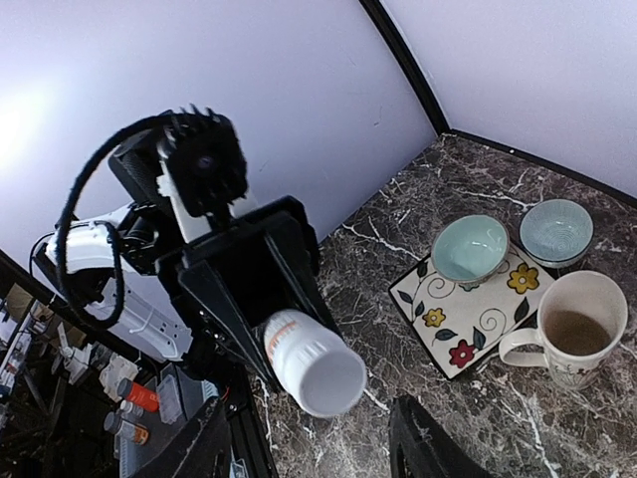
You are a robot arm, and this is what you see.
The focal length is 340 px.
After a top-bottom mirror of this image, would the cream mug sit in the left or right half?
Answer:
right
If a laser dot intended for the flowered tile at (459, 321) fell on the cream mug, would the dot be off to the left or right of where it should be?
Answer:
right
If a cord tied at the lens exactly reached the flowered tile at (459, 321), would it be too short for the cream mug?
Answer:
no
